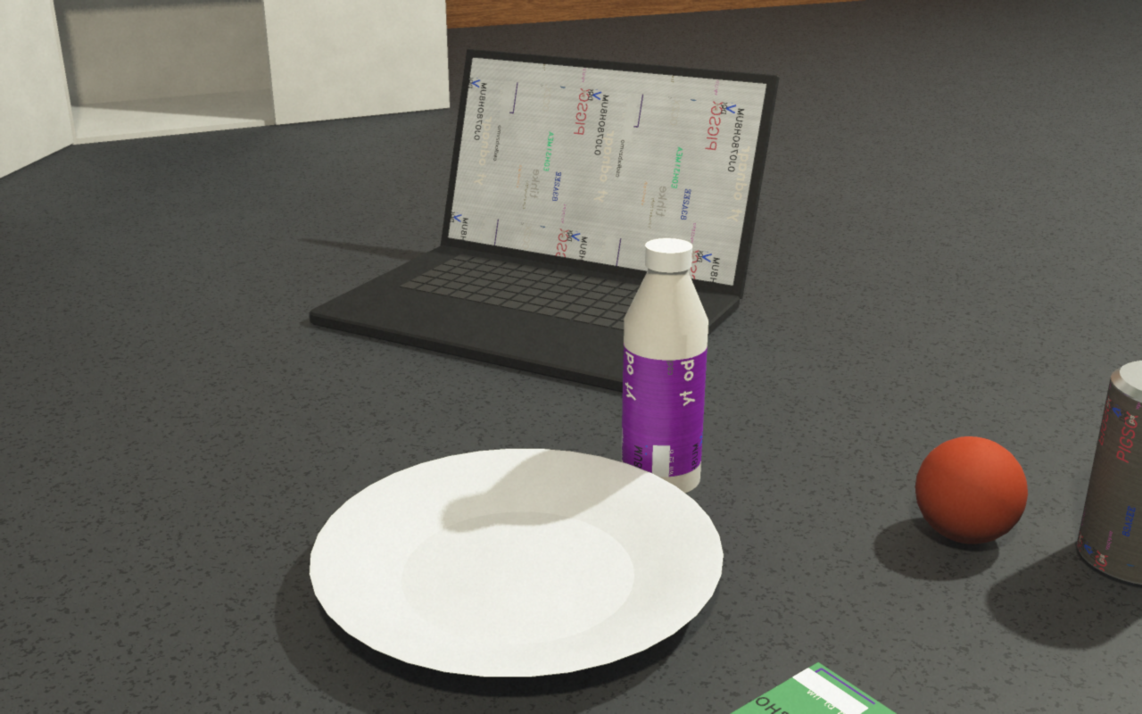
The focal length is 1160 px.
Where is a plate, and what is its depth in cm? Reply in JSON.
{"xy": [516, 562], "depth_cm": 70.5}
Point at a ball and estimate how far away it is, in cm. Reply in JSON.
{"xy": [971, 490], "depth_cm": 69.7}
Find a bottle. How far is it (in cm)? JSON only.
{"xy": [665, 369], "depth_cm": 74.9}
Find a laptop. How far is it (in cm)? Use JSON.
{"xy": [575, 211], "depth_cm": 117.9}
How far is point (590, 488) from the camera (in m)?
0.769
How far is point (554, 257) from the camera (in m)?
1.192
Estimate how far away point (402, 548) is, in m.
0.716
